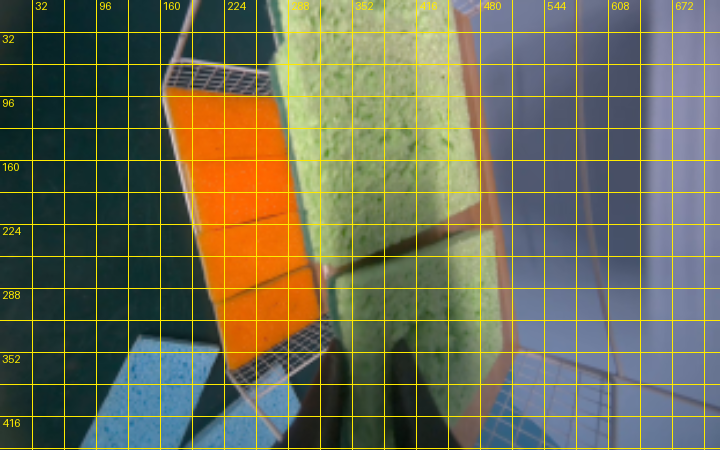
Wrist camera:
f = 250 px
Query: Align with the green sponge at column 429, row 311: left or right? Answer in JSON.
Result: {"estimate": "right"}
